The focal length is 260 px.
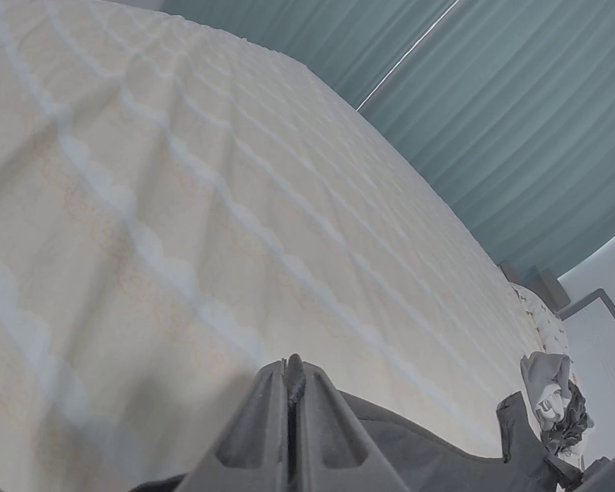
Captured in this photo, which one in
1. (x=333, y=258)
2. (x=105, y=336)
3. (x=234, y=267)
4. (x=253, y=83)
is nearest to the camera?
(x=105, y=336)

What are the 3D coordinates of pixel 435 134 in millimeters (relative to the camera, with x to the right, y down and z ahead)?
(704, -595, 1248)

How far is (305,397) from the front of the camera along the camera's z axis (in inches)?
2.89

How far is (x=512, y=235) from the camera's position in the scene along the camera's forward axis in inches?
54.64

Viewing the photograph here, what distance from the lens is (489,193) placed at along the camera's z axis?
51.62 inches

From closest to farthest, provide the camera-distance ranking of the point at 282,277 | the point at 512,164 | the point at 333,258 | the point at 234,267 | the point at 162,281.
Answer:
the point at 162,281 → the point at 234,267 → the point at 282,277 → the point at 333,258 → the point at 512,164

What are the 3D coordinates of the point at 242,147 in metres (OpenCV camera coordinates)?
(-0.066, -0.101, 0.247)

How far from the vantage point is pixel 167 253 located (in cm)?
13.2

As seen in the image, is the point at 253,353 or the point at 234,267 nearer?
the point at 253,353

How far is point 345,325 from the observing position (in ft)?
0.641

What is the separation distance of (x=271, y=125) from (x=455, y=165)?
52.78 inches

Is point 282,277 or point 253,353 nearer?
point 253,353

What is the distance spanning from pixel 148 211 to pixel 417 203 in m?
0.620

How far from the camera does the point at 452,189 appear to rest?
1364mm

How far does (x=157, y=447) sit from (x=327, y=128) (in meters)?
0.537

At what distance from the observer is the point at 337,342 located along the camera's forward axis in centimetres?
18.0

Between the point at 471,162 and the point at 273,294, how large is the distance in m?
1.523

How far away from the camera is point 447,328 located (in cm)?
31.6

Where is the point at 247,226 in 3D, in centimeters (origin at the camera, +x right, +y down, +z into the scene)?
(-4.5, -1.5, 18.7)

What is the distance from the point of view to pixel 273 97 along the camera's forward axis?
411 millimetres

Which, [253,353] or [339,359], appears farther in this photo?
[339,359]

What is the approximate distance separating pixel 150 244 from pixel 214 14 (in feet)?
6.450

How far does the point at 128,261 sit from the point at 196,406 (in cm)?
7.9
